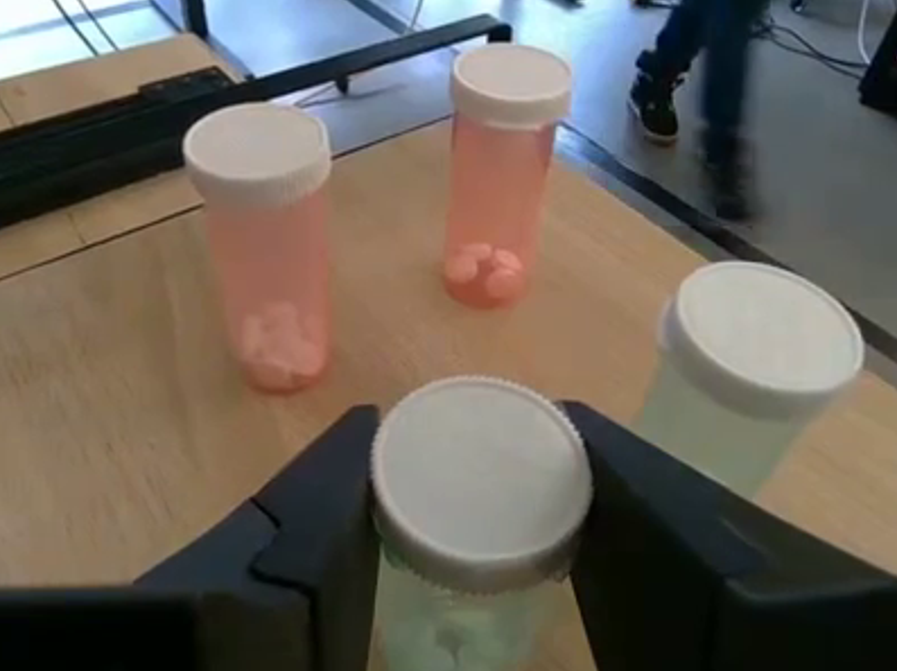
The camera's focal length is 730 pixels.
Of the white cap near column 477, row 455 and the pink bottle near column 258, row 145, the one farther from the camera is the pink bottle.
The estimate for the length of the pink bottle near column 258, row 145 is 6 cm.
